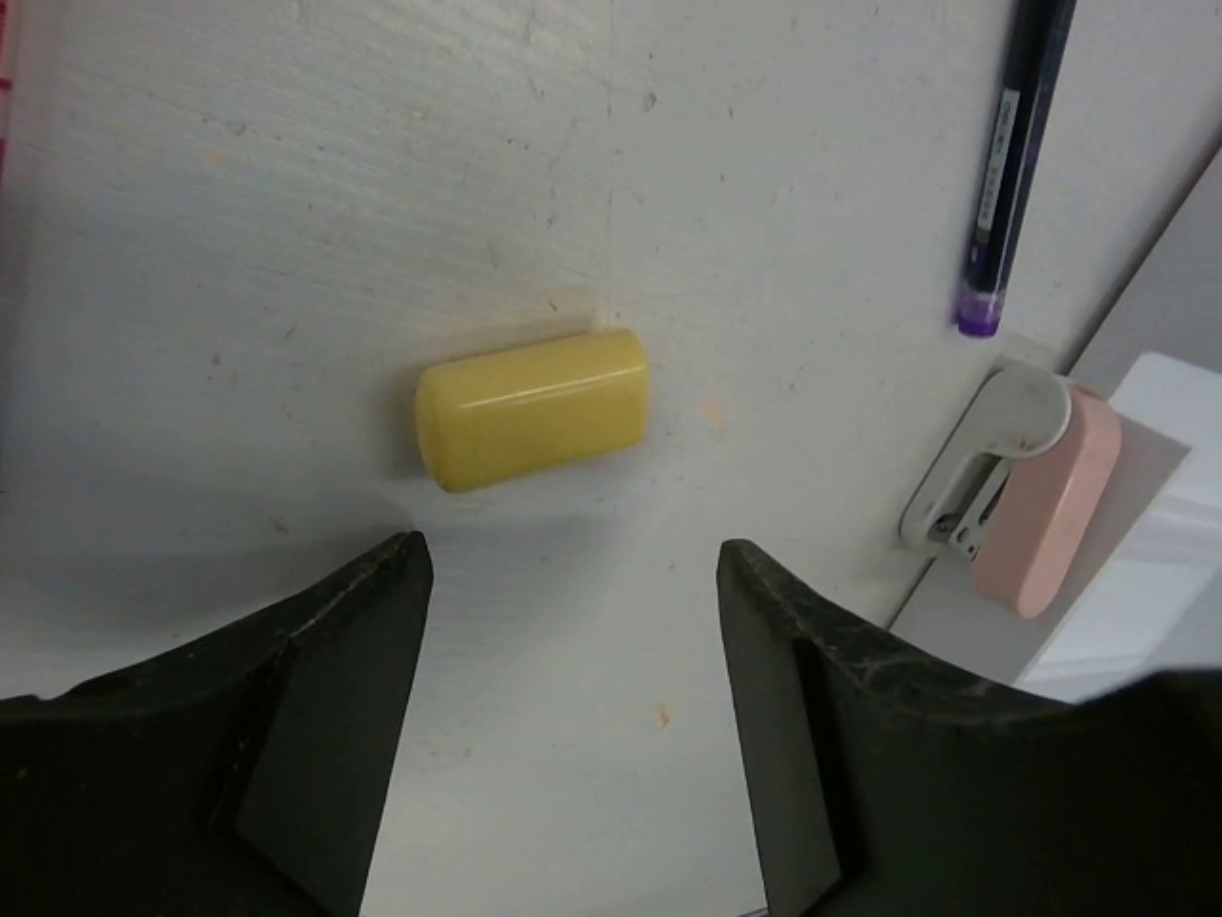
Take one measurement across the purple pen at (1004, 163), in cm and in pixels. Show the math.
True size ≈ 1.1 cm
Edges: (985, 159), (1033, 171)
Size in pixels = √((1033 - 985)² + (171 - 159)²) = 49 px
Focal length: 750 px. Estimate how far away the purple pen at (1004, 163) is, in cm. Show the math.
Distance from the camera = focal length · true size / size in pixels = 750 · 1.1 / 49 = 16.8 cm
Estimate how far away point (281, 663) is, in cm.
8.4
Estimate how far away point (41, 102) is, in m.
0.09
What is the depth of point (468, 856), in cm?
22.1
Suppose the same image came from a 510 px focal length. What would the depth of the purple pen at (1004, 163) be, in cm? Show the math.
Distance from the camera = focal length · true size / size in pixels = 510 · 1.1 / 49 = 11.4 cm
